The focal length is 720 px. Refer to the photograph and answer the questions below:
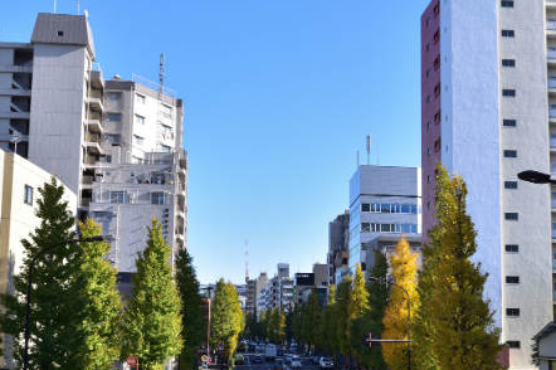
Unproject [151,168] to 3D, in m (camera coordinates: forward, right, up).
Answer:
(76.42, -13.39, 1.80)

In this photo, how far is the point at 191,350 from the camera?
56524mm

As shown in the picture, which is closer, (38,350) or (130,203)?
(38,350)

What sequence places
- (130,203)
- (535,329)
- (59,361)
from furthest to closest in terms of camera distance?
1. (130,203)
2. (535,329)
3. (59,361)

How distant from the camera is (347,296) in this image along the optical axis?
258ft

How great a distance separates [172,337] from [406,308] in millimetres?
16848

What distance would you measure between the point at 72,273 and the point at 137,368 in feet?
53.3

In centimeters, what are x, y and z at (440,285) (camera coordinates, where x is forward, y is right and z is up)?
(3100, 700, -429)

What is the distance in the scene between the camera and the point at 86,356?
29.7 m

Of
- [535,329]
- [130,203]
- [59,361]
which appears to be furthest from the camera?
[130,203]

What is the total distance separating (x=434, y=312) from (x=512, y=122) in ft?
116

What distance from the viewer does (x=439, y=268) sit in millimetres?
31388

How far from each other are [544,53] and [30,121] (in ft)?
155

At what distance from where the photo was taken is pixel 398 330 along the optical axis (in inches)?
2043

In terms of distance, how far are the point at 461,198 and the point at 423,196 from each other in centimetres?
3686

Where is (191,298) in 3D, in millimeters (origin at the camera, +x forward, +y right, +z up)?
(58891, -7018, -9270)

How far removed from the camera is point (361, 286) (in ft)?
242

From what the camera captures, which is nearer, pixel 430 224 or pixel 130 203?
pixel 430 224

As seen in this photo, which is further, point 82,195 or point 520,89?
point 82,195

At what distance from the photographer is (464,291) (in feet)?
100

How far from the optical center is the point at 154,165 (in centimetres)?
7660

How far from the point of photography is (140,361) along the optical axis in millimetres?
45041

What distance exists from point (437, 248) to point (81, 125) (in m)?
41.0
